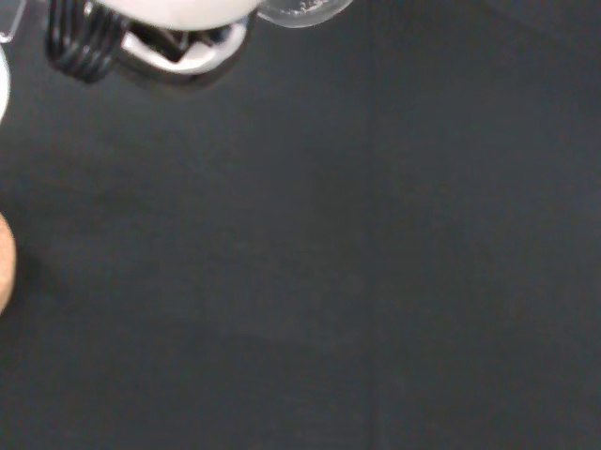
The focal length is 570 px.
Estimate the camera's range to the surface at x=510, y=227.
Around 490 mm.
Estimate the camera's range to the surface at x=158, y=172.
Around 367 mm.
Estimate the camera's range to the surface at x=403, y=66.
Around 516 mm.
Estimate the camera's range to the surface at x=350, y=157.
Around 444 mm.
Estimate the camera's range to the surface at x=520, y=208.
Around 506 mm.
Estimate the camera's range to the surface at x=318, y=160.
Around 429 mm.
